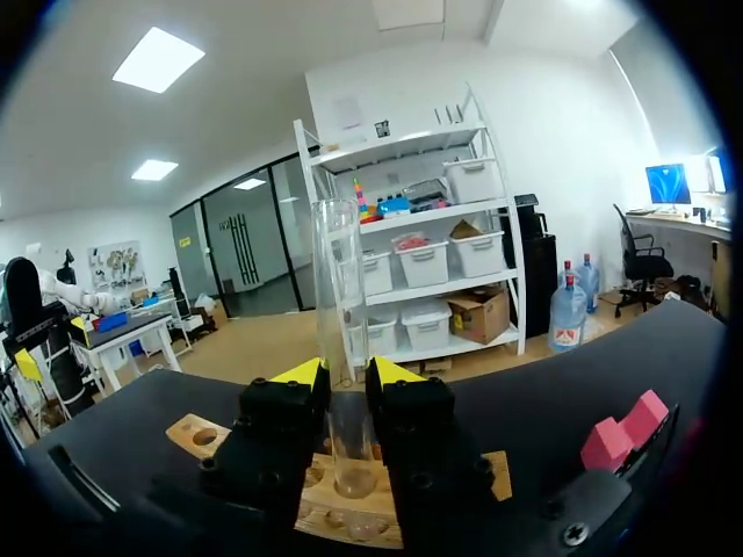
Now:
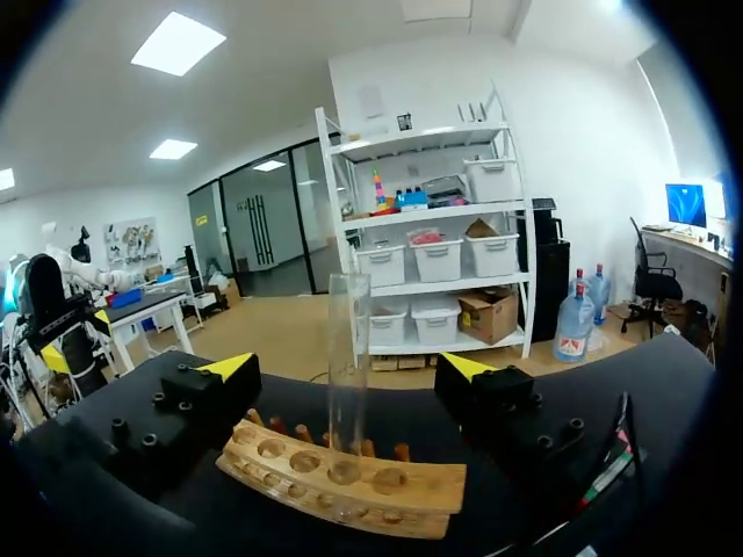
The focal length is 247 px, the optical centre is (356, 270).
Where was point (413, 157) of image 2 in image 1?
[393, 164]
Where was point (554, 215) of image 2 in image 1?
[537, 210]
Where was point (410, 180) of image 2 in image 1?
[390, 187]
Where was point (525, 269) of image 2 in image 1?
[513, 266]
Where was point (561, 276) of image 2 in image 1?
[549, 270]
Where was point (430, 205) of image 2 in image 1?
[412, 210]
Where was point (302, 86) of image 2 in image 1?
[279, 101]
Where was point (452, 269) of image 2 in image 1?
[439, 272]
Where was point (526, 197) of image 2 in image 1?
[508, 195]
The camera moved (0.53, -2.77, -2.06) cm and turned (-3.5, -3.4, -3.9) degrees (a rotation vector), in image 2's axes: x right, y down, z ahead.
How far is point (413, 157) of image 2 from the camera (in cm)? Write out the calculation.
Match in image 1: (393, 164)
Lens distortion: too large to triangulate
Depth by eye ≈ 167.1 cm
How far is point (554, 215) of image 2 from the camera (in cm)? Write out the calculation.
Match in image 1: (537, 210)
Lens distortion: too large to triangulate
Depth by eye ≈ 140.8 cm
